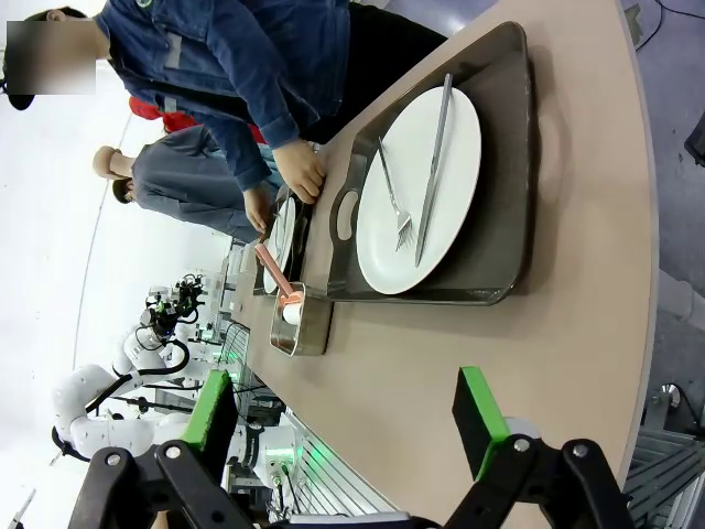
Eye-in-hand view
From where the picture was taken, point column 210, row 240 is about 456.2 centimeters away.
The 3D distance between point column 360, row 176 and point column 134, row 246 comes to 438.3 centimeters.
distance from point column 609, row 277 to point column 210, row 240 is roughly 473.2 centimeters
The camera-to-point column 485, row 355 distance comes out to 33.2 centimeters.
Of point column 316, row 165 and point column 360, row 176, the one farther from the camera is point column 316, row 165.
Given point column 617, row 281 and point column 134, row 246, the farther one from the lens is point column 134, row 246.
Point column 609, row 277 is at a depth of 23.6 centimeters.
